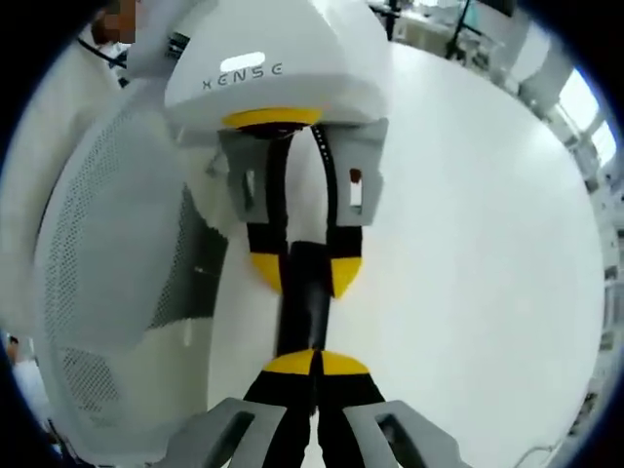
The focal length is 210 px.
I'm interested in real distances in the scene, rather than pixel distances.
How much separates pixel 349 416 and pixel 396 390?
0.14 metres

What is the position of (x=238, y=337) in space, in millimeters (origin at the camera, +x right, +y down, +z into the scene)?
(-67, 80, 165)

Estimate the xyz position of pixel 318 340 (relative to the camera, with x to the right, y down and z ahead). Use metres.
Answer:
(0.004, 0.073, 0.154)

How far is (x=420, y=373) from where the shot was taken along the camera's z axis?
150 mm

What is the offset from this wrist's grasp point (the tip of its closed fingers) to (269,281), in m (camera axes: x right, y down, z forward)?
(-0.045, -0.030, 0.029)

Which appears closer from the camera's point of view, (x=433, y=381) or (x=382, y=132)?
(x=382, y=132)

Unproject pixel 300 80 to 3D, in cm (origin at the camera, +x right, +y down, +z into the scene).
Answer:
(-0.2, -3.3, 3.0)

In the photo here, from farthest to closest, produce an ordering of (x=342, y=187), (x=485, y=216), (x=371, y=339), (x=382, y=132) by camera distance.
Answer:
(x=485, y=216) → (x=371, y=339) → (x=342, y=187) → (x=382, y=132)

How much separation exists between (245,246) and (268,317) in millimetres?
69

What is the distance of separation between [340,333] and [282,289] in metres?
0.06

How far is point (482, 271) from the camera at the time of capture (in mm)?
170

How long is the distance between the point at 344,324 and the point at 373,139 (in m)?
0.14

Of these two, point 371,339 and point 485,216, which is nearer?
point 371,339

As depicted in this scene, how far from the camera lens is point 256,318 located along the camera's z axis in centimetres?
17.0

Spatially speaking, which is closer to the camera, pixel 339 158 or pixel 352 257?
pixel 339 158

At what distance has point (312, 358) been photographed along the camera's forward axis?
3.81 inches

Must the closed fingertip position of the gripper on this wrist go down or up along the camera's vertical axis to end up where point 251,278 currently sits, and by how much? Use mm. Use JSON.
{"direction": "up", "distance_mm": 29}

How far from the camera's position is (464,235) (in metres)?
0.18

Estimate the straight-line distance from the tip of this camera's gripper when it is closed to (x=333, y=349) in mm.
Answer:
48

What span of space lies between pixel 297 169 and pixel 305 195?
35 millimetres

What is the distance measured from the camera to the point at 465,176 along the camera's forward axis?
0.661 feet

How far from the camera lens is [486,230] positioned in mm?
182

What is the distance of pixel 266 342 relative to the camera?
0.539 feet

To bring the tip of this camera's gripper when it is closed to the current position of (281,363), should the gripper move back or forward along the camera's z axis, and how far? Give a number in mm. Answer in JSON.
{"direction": "back", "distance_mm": 42}

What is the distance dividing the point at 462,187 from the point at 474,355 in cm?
19.6

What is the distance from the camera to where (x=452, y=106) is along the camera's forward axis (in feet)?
0.80

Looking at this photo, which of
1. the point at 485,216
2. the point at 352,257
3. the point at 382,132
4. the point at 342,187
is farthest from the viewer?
the point at 485,216
